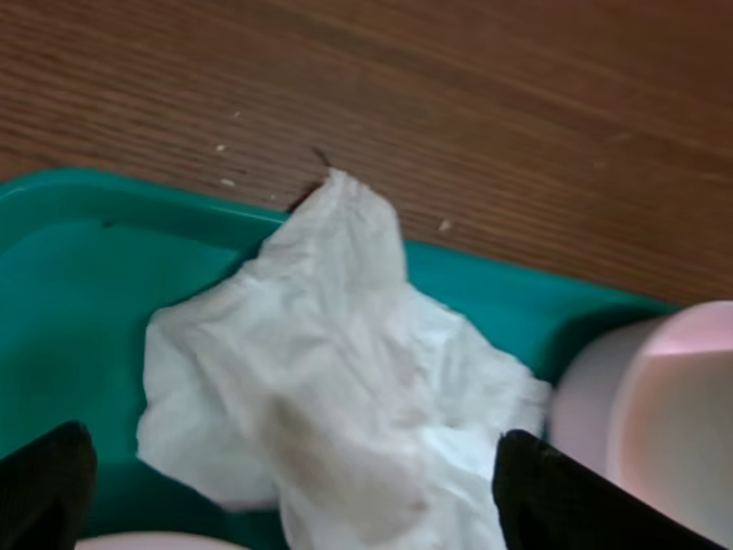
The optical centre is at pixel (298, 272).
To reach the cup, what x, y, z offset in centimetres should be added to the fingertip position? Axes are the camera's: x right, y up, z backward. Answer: (12.5, -1.1, -6.4)
